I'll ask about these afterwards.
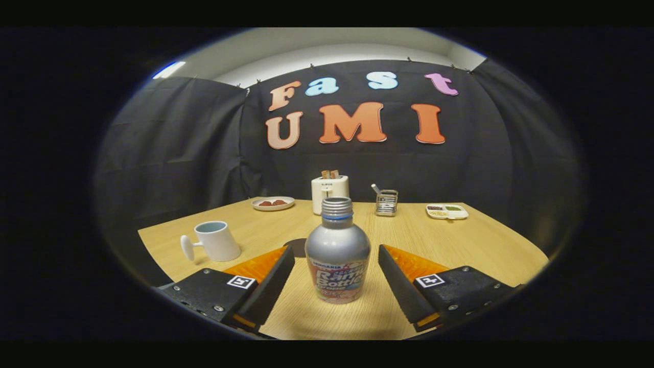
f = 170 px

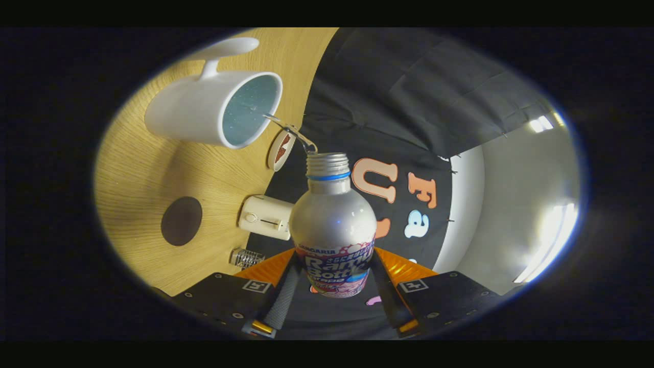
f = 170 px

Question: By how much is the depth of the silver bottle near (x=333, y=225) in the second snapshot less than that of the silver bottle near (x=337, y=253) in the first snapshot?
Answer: 40 mm

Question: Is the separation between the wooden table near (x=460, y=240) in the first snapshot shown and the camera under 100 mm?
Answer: no

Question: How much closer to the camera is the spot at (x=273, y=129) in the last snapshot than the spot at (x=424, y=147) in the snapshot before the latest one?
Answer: 281 mm

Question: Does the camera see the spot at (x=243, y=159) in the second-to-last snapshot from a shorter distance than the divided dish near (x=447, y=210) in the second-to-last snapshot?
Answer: no

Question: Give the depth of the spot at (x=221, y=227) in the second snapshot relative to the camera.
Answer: 315 mm

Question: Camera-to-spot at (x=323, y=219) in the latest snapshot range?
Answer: 99 mm

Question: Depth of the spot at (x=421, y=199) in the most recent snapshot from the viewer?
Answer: 880 mm

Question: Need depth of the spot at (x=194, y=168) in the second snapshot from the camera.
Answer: 159 mm

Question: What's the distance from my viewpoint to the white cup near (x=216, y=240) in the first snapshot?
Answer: 238 mm

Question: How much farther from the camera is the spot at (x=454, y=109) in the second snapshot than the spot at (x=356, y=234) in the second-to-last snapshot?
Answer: 401 mm

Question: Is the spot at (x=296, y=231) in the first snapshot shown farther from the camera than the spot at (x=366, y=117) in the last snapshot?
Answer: no

